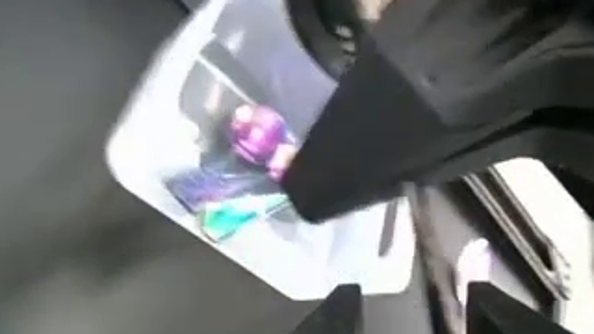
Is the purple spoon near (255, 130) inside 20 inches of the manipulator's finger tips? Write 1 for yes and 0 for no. 1
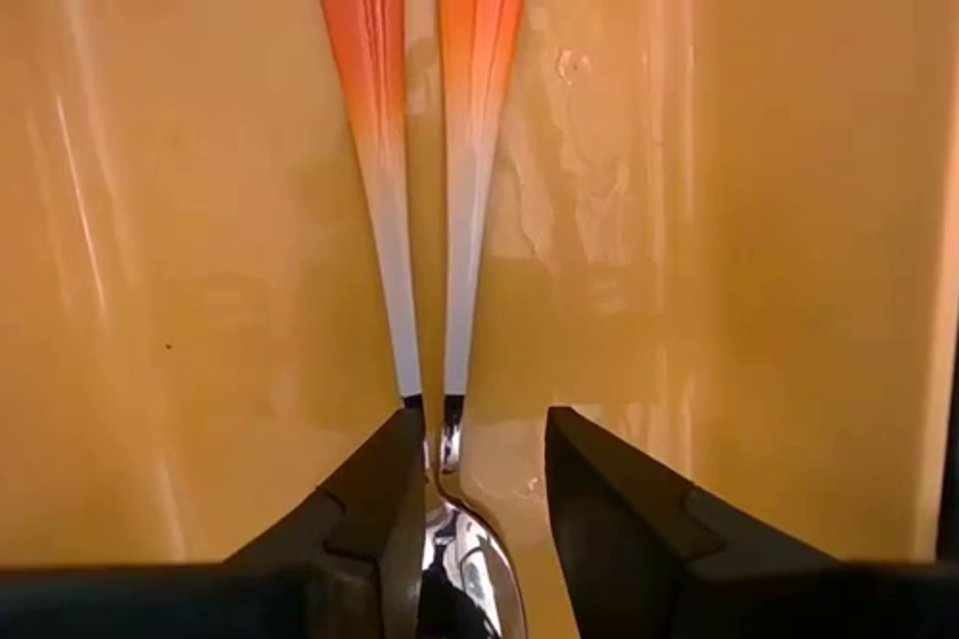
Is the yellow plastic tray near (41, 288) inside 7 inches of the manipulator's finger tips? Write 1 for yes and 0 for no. 1
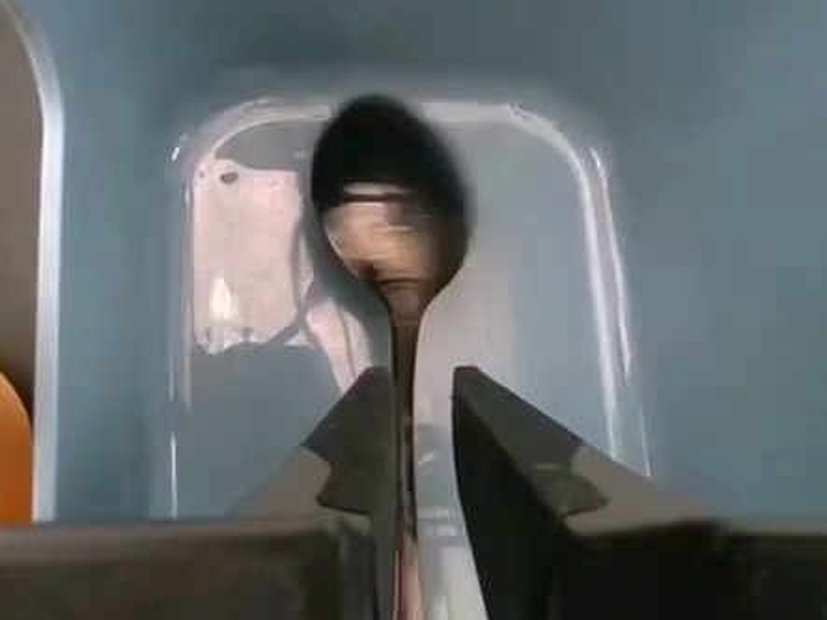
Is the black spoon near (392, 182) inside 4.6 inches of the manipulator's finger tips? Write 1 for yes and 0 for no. 1
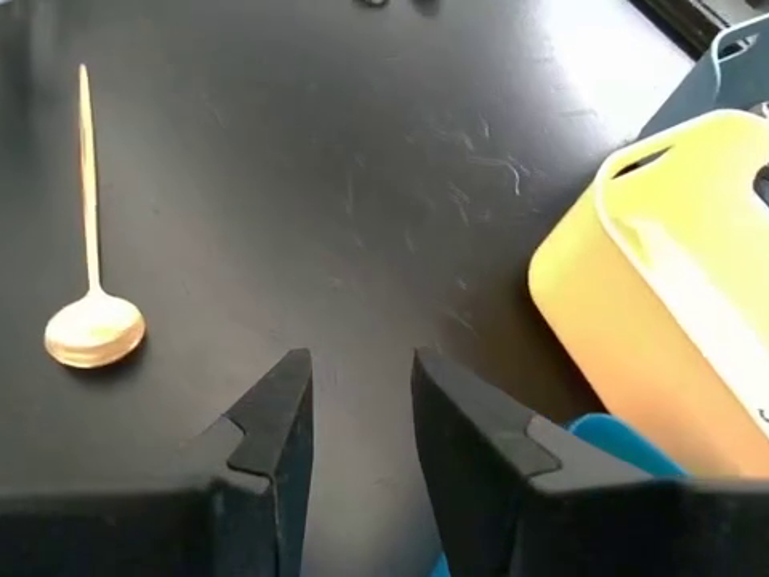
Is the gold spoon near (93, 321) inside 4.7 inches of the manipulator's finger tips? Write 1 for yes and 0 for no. 0
